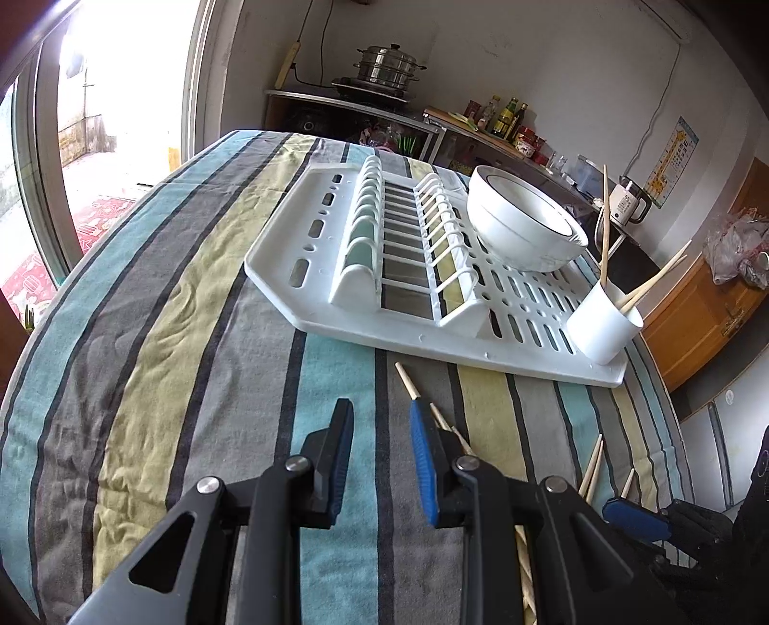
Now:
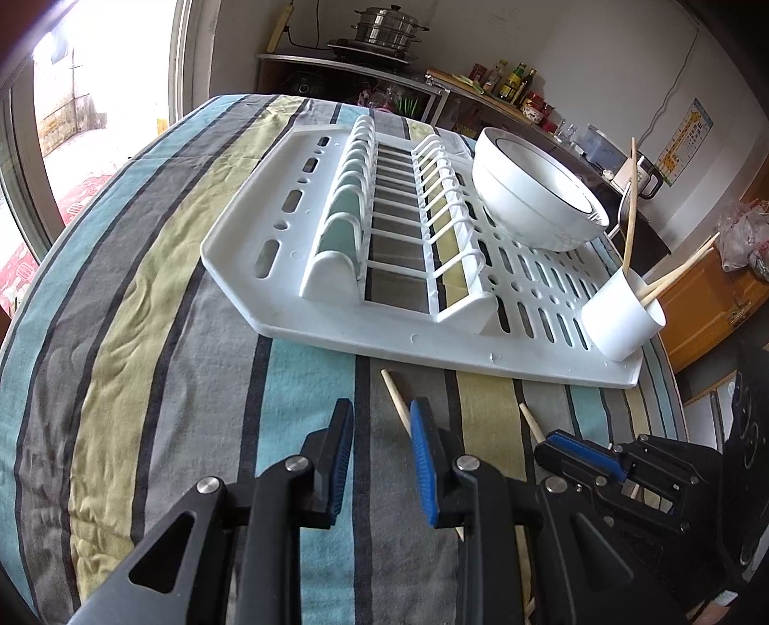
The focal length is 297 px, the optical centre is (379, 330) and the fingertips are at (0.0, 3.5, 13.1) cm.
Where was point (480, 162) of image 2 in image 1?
[474, 197]
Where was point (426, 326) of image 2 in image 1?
[431, 329]
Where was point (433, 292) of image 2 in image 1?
[436, 303]
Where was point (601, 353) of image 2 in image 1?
[586, 357]
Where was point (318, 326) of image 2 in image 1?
[345, 325]
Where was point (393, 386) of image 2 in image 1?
[405, 376]
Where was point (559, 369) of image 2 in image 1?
[547, 367]
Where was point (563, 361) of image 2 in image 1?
[551, 361]
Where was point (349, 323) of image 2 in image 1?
[369, 326]
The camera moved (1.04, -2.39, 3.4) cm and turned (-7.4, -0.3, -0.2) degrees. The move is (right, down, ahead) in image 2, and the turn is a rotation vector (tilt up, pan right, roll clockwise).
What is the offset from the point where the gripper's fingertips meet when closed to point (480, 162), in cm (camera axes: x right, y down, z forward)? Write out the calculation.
Same point in image 1: (474, 197)
Lens distortion: too large to triangulate
Depth by eye ~ 22.1 cm
Right of the camera ~ 9.0 cm
Down from the camera ~ -14.9 cm
From the fingertips = (right, down, depth) - fingertips = (9.0, -14.9, 22.1) - (0.0, 3.5, 13.1) = (9.0, -18.4, 9.0) cm
If I closed now, would that point be between the fingertips? no
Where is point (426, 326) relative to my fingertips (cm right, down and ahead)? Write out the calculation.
Same point in image 1: (431, 329)
Lens distortion: small
Corrected for the turn = (431, 329) rotated by (7.4, 0.3, 0.2) degrees = (433, 291)
Shift in y = 291 - 326 = -35 px
Pixels from centre = 291 - 330 = -39 px
Depth = (focal length * move down - pixels from centre * move ahead) / shift = (297 * (-2.39) - (-39) * 3.4) / (-35) = (-709.83 - (-132.6)) / (-35) = -577.23 / (-35) = 16.5 cm
Right of the camera = (x - centre x) * depth / focal length = (426 - 379) * 16.5 / 297 = 2.6 cm
Down from the camera = (y - centre y) * depth / focal length = (326 - 330) * 16.5 / 297 = -0.2 cm
From the fingertips = (right, down, depth) - fingertips = (2.6, -0.2, 16.5) - (0.0, 3.5, 13.1) = (2.6, -3.7, 3.4) cm
If I closed now, would that point be between the fingertips? no
